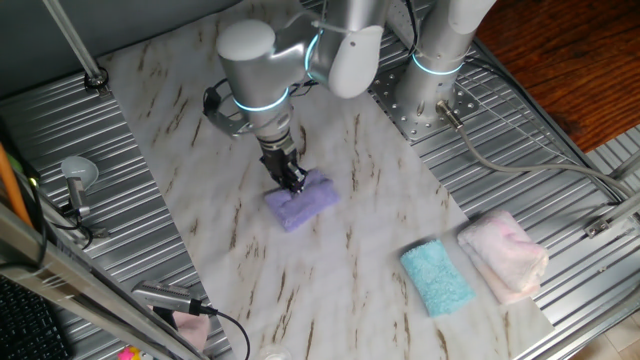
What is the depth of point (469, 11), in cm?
90.8
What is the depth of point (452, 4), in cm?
89.7
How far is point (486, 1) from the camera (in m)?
0.905
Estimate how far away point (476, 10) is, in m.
0.915
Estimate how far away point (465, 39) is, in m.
0.994
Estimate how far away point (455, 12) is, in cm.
91.0
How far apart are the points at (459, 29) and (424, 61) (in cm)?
12.8
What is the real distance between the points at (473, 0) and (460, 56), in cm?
17.5
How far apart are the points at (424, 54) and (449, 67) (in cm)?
6.6
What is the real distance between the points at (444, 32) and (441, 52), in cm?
5.6
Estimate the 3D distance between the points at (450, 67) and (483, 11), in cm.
15.9
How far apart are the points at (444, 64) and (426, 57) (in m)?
0.044
